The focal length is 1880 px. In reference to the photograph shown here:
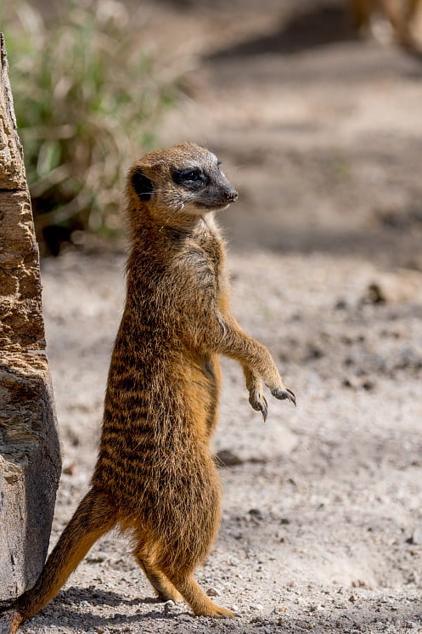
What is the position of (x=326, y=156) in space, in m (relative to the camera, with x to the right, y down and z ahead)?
(0.91, -1.26, 14.83)

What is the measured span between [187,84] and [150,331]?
12387 millimetres

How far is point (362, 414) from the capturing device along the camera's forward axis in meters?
8.39

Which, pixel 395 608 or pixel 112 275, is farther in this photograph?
pixel 112 275

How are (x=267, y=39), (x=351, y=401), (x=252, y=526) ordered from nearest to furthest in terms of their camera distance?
(x=252, y=526), (x=351, y=401), (x=267, y=39)

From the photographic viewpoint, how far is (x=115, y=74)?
12441mm

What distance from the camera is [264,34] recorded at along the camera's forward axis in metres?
21.8

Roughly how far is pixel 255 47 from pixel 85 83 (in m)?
9.51

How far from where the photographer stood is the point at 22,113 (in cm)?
1164

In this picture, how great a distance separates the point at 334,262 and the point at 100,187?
1.57m

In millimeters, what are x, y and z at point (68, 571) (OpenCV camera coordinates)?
(-371, 662, 4894)

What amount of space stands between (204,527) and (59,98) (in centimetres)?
710

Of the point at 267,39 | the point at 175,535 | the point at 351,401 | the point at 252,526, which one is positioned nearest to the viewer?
the point at 175,535

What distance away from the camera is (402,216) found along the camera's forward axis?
13.3 m

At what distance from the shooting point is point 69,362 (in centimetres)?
922

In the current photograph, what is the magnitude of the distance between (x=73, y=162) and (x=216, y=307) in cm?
657

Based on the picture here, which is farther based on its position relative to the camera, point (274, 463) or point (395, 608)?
point (274, 463)

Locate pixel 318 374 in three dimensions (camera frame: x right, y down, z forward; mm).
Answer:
(524, 279, 9141)

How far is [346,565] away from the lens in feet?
20.1

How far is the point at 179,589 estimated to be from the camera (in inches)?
199

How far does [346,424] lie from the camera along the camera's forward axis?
818 centimetres

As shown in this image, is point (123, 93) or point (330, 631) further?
point (123, 93)

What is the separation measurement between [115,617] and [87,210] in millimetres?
7057
